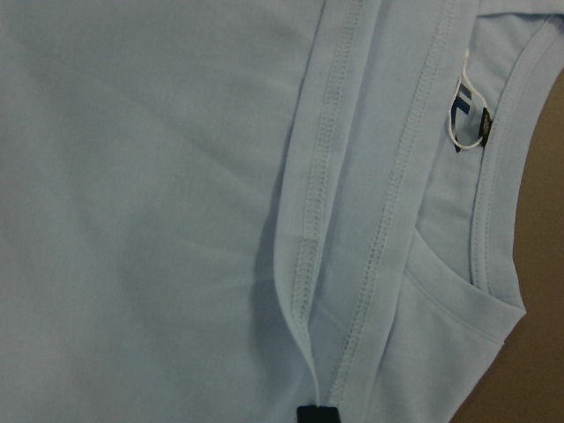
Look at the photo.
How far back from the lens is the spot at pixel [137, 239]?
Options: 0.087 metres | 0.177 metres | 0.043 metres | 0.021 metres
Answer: 0.177 metres
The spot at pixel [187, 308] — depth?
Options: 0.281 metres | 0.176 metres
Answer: 0.176 metres
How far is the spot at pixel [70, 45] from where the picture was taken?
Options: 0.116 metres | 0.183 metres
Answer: 0.183 metres
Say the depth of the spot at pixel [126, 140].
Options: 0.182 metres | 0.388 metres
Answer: 0.182 metres
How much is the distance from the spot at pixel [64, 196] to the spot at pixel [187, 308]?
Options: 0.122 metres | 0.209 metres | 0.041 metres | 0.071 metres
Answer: 0.071 metres
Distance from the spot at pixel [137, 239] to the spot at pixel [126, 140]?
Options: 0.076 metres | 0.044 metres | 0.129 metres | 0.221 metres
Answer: 0.044 metres
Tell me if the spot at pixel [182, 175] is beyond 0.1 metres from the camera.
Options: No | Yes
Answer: Yes
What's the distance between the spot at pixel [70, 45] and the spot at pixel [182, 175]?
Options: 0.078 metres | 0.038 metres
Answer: 0.078 metres
